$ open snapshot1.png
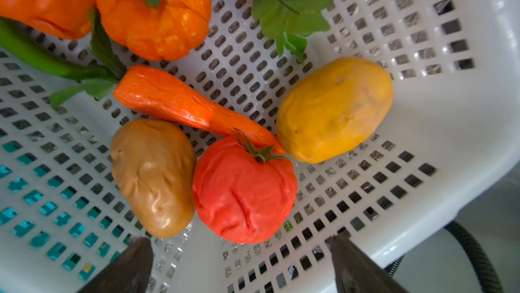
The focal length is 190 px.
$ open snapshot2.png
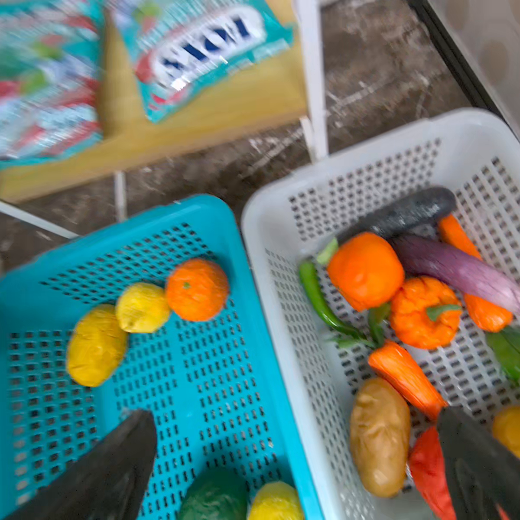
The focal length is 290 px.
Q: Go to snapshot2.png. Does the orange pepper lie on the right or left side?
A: Right
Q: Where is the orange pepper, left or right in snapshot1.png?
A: Left
